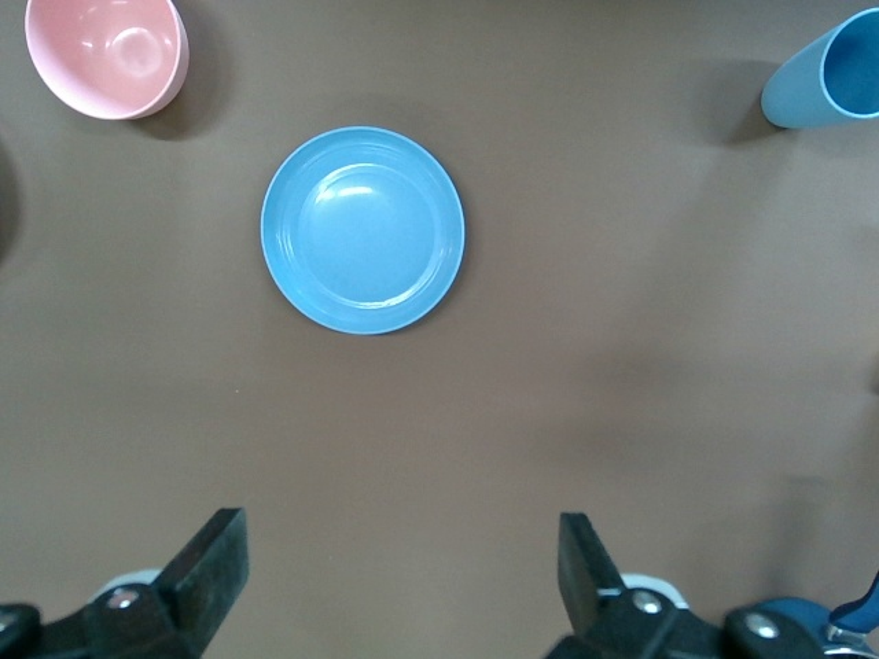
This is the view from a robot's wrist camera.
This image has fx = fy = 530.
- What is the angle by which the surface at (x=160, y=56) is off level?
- 14 deg
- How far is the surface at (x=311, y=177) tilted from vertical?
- 75 deg
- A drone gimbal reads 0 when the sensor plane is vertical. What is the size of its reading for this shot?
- 79 deg
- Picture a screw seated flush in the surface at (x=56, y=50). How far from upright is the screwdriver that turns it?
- 64 deg
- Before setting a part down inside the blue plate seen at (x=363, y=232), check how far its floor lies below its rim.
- 14 millimetres
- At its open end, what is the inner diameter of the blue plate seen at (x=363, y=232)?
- 187 millimetres
